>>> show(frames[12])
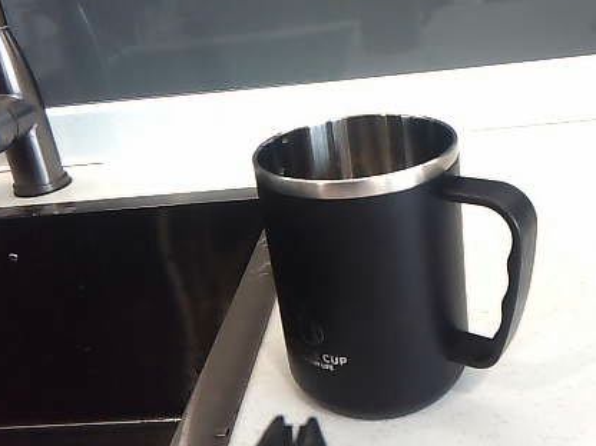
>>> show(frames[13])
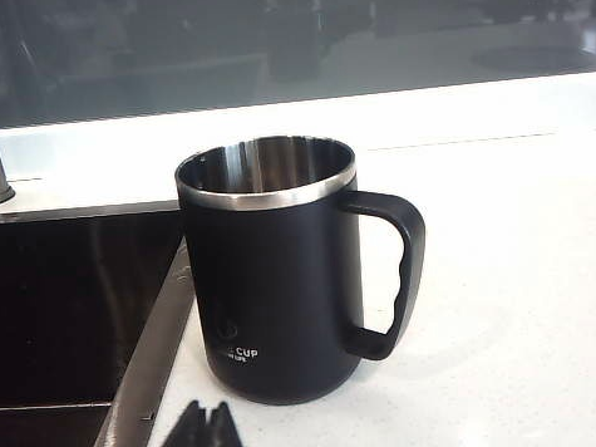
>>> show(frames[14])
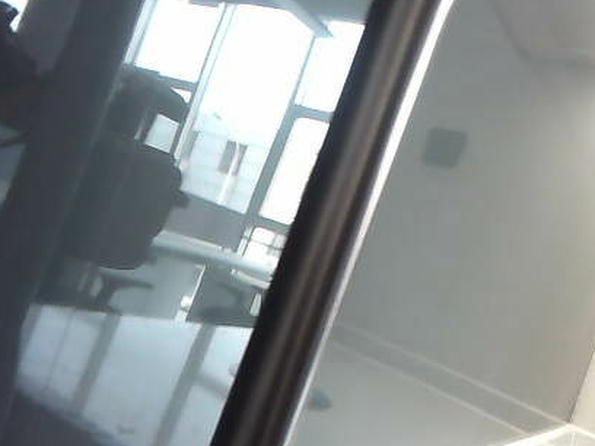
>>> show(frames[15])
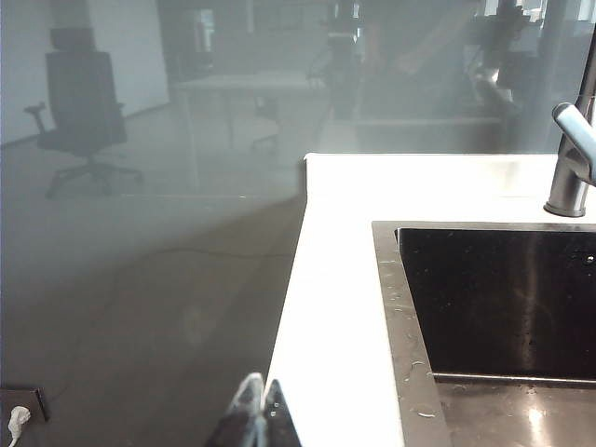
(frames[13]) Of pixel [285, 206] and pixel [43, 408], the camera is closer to pixel [285, 206].
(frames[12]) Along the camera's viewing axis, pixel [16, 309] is 559 millimeters out.
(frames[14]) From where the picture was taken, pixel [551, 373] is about 948 millimeters away.
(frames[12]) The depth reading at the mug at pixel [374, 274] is 242 millimeters.
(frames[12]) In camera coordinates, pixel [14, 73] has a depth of 570 millimeters.
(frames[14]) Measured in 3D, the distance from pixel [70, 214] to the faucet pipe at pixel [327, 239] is 97 millimeters.
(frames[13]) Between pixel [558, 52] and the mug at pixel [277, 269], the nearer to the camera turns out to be the mug at pixel [277, 269].
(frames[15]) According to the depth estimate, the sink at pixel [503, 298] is 506 millimeters from the camera.
